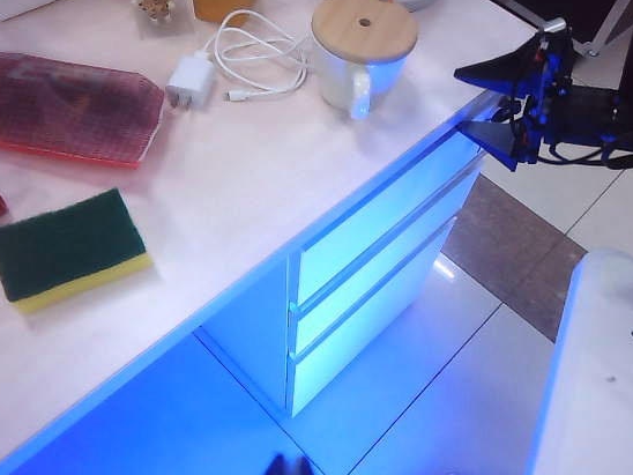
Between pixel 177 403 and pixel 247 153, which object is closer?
pixel 247 153

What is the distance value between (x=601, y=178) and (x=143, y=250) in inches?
65.49

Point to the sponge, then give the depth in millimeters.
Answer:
(67, 249), 418 millimeters

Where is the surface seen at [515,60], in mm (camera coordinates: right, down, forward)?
(193, -171, 506)

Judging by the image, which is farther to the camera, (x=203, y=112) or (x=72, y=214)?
(x=203, y=112)

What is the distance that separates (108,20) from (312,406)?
0.878m

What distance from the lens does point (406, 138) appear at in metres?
0.552

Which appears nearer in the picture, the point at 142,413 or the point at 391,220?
the point at 391,220

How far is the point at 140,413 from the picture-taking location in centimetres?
115.3

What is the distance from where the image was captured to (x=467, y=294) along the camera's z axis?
1.378 m

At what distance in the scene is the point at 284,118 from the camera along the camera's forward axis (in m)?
0.554

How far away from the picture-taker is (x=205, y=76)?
0.546m

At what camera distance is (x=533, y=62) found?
495 mm

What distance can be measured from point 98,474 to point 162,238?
0.839 meters

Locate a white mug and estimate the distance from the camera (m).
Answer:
(359, 47), 0.497 m

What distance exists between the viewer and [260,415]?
3.819 ft

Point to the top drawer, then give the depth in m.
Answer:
[385,224], 0.663 m

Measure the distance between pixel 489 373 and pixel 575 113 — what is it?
35.26 inches

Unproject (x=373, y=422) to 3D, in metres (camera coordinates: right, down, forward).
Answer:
(0.130, 0.420, 1.175)

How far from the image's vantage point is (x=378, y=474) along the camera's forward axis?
3.660ft
